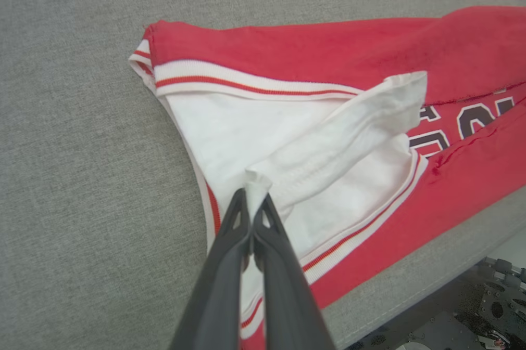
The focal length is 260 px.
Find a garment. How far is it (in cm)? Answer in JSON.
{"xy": [381, 159], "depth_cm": 16.5}
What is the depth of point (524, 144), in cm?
20.8
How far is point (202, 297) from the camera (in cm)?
6.1
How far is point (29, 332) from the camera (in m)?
0.13
